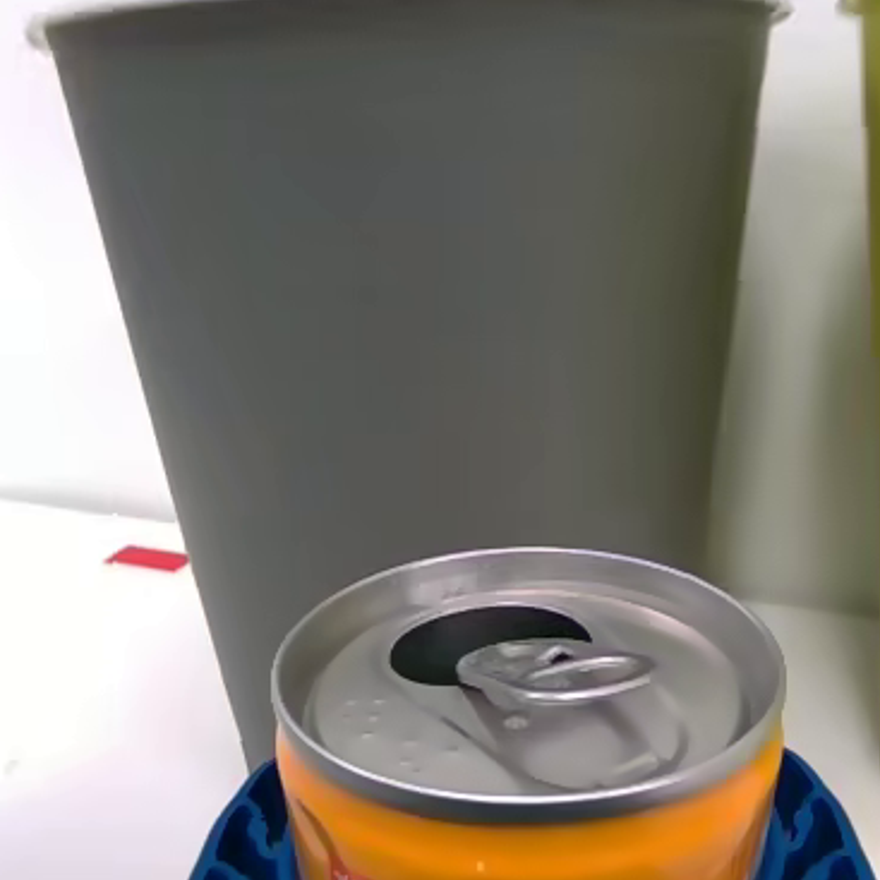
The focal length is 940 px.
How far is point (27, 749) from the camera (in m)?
0.33
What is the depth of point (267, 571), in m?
0.25
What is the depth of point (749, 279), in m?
0.37
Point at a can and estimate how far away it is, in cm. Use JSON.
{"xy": [533, 835], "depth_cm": 9.0}
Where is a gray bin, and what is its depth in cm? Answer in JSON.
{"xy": [341, 286], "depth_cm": 21.0}
